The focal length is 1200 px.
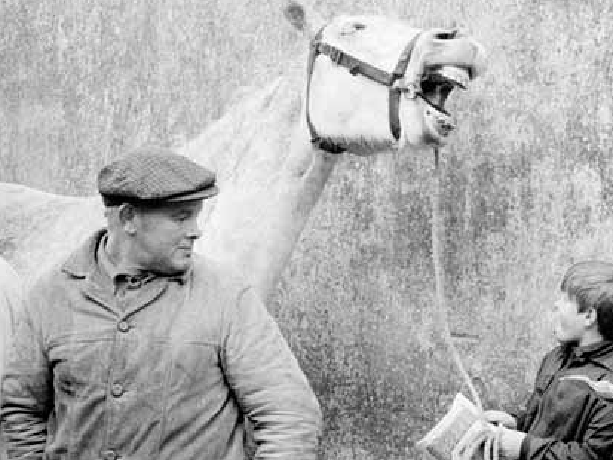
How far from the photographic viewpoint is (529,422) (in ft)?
12.2

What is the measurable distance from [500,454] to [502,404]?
0.73 metres

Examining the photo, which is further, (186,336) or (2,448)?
(2,448)

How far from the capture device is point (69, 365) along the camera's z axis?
295 cm

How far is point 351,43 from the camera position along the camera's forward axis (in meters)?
3.92

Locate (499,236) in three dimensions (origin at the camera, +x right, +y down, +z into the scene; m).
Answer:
(0.70, 0.02, 4.30)

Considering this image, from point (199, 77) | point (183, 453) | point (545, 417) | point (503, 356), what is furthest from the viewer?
point (199, 77)

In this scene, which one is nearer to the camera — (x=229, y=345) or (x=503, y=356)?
(x=229, y=345)

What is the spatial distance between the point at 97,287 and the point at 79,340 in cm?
14

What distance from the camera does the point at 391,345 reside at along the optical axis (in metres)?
4.75

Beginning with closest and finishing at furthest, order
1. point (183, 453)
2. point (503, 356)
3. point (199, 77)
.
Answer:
point (183, 453), point (503, 356), point (199, 77)

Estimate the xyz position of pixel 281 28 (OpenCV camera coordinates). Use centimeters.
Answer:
(-11, -88, 535)

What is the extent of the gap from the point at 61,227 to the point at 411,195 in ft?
4.67

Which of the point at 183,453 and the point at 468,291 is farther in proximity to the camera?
the point at 468,291

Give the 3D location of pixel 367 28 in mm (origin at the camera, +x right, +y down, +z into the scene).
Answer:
(200, -653, 3922)

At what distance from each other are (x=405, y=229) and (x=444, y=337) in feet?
1.71

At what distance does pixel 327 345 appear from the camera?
5.06 metres

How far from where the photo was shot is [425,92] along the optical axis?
3745mm

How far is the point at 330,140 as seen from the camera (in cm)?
400

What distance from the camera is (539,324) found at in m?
4.15

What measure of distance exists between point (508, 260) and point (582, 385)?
0.86 meters

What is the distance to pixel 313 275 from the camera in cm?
513

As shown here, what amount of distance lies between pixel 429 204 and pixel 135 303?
1.91m
